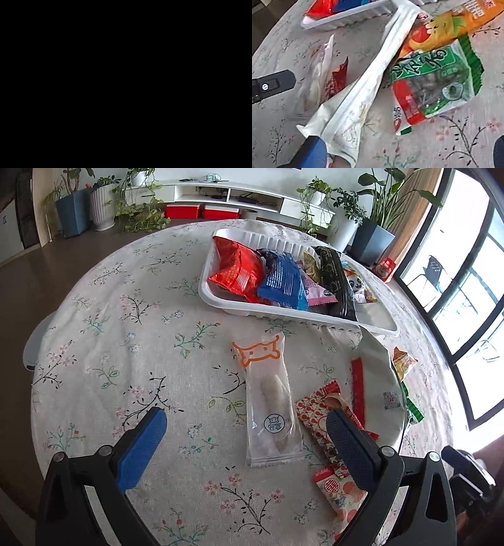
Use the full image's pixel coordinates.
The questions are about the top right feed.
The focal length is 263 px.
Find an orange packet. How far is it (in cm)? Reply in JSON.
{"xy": [463, 20], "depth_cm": 20.7}
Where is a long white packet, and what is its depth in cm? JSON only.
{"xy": [361, 89], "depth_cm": 19.0}
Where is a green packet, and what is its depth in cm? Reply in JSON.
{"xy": [438, 81], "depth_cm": 19.7}
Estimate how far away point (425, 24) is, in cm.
22.4
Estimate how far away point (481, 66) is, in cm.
18.9
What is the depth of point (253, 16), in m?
2.760
